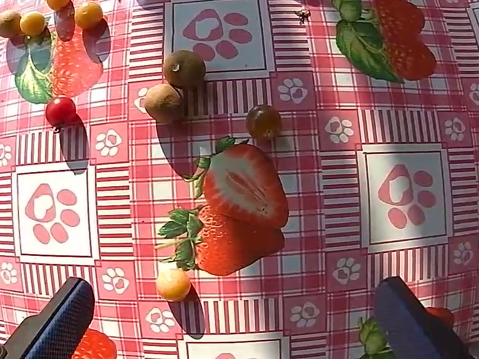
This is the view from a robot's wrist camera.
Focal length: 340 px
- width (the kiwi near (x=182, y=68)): 3 centimetres
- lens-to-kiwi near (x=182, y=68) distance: 20 centimetres
